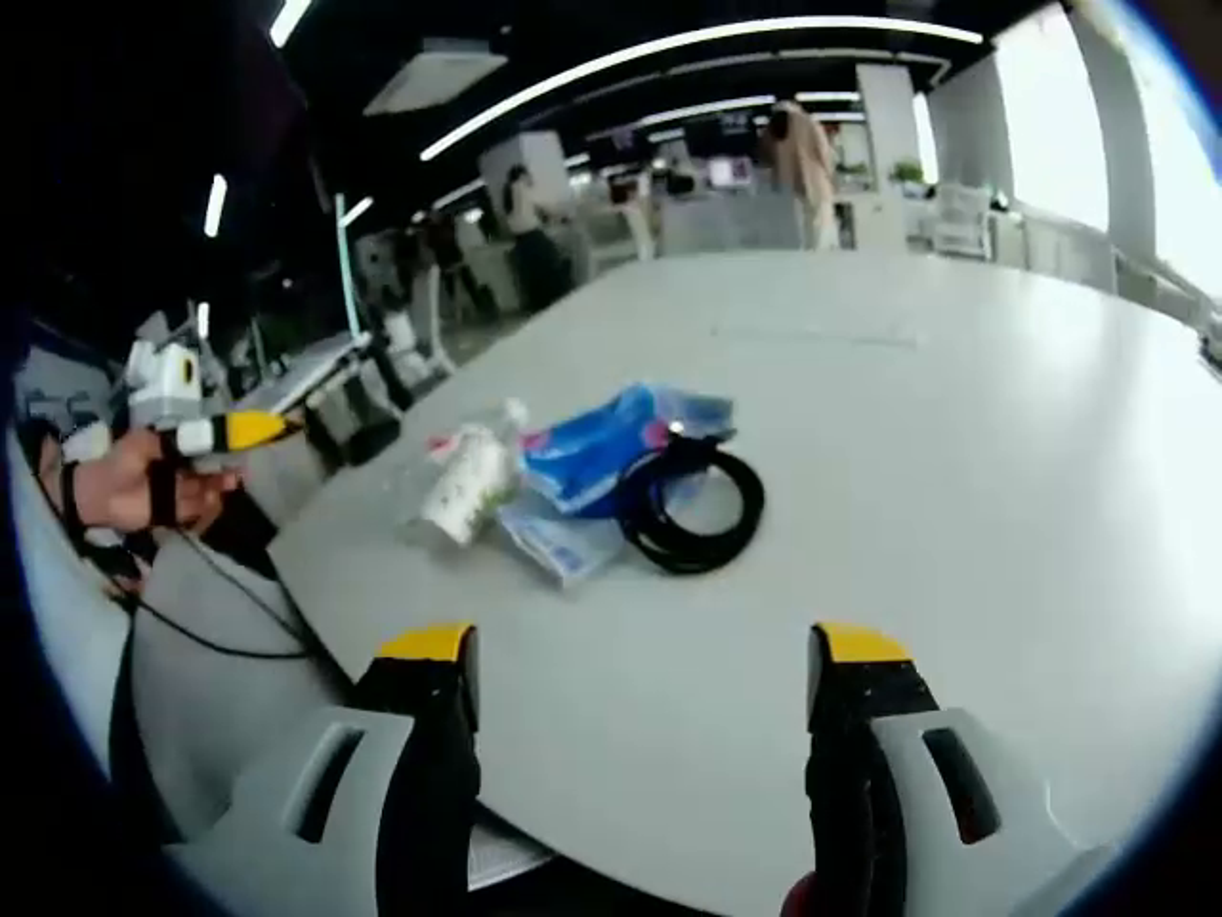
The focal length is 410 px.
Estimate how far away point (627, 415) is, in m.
0.335
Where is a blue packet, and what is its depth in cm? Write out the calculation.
Position in the image: (575, 463)
Endpoints: (537, 492), (726, 399)
Apparent span = √((726 - 537)² + (492 - 399)²) = 211 px
Physical span ≈ 17.5 cm
Distance = focal length × physical span / apparent span = 410 × 17.5 / 211 = 34.0 cm
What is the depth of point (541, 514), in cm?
30.9
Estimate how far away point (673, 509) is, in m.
0.295
